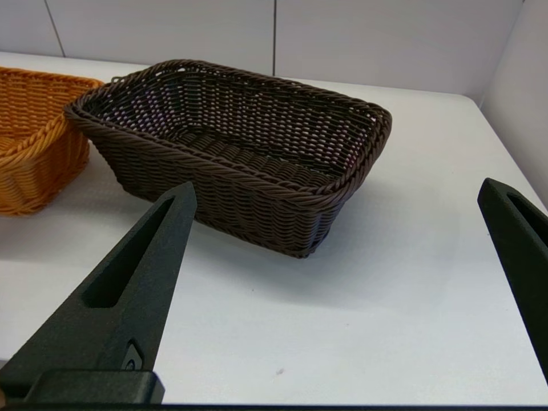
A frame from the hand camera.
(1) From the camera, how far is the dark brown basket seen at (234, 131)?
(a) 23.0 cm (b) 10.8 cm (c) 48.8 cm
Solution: c
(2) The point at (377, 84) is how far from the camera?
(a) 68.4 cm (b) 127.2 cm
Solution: a
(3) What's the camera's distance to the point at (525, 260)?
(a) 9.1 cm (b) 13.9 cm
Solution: a
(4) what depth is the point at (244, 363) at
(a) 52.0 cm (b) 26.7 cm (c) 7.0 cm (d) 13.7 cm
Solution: b
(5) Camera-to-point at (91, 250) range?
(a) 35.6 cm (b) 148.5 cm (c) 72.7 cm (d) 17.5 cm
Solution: a
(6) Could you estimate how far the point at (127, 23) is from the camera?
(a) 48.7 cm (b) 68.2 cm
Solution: b
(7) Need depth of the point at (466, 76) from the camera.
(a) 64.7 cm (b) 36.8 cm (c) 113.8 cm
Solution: a
